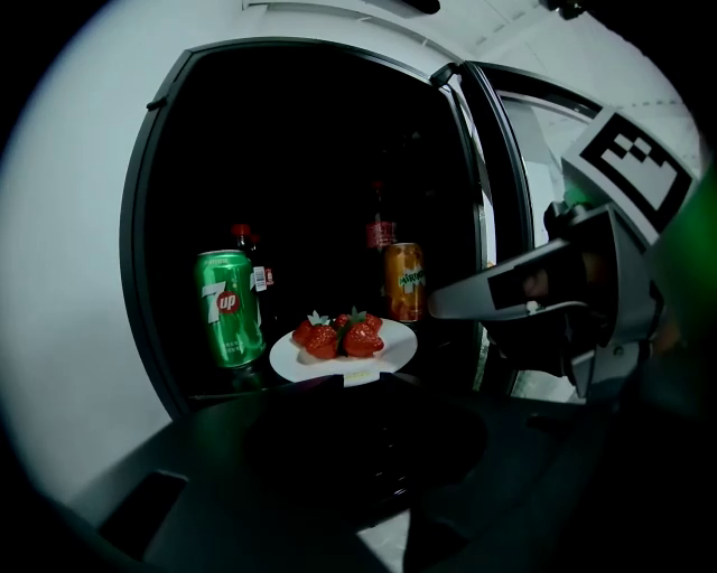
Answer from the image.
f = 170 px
<question>Give an estimate of the distance between the green can at (229, 308) and pixel (224, 328). In m, please. Leave out the unit.</question>
<answer>0.020</answer>
<question>At what distance from the camera does the orange can at (402, 281) appear (m)? Leave out the unit.</question>
<answer>0.236</answer>
<question>So how far away from us is the green can at (229, 308) in this picture (m)? Leave out the unit.</question>
<answer>0.136</answer>
<question>How far would I have to move to get from pixel (252, 351) to the orange can at (402, 281) in a straight line (m)? Leave out the unit.</question>
<answer>0.207</answer>
<question>Which one is more in the foreground, pixel (248, 233) or pixel (255, 304)?</question>
<answer>pixel (255, 304)</answer>
<question>Please verify whether the lens is less than 0.06 m from pixel (222, 348).</question>
<answer>No</answer>
